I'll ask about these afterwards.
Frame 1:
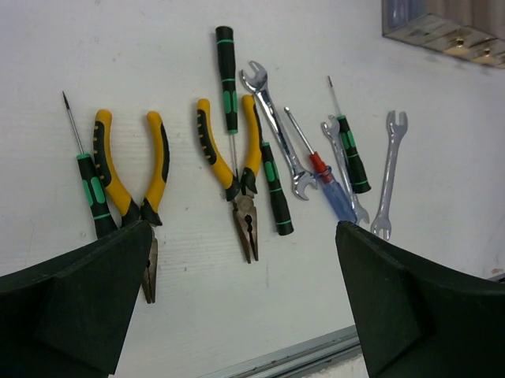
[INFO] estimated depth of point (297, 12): 33.2 centimetres
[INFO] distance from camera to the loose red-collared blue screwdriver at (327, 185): 34.4 centimetres
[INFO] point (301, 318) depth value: 34.2 centimetres
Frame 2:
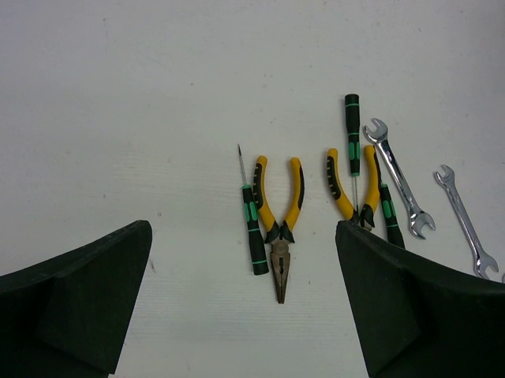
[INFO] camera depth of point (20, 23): 33.4 centimetres
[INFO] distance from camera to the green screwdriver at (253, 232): 32.6 centimetres
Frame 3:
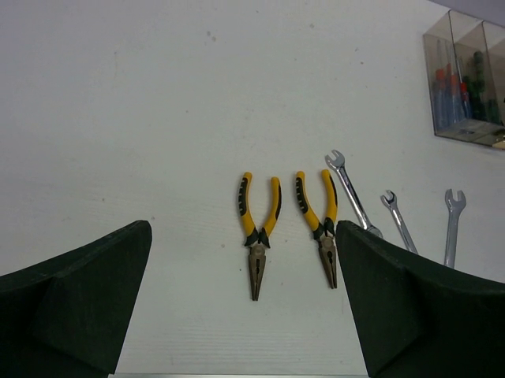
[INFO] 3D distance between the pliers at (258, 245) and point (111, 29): 35.3 centimetres
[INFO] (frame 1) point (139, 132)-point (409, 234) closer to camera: Point (139, 132)
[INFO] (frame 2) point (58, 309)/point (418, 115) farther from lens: Point (418, 115)
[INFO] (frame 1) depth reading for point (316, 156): 33.5 centimetres
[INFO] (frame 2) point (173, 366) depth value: 31.2 centimetres
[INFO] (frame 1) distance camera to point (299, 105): 33.5 centimetres
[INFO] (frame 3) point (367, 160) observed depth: 47.2 centimetres
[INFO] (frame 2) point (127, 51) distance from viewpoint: 34.5 centimetres
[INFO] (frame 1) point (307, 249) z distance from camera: 34.4 centimetres
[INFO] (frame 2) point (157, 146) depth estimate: 33.6 centimetres
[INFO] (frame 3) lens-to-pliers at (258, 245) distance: 38.2 centimetres
